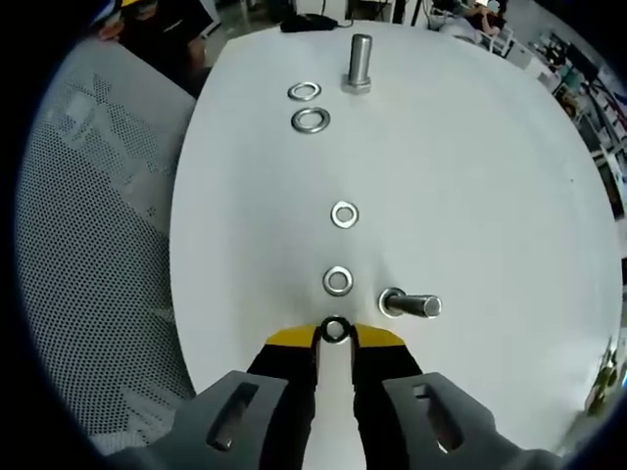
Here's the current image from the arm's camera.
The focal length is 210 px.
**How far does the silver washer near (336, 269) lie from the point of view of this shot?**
The camera sees the silver washer near (336, 269) at a depth of 13.3cm.

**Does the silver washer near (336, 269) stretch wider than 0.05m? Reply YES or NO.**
NO

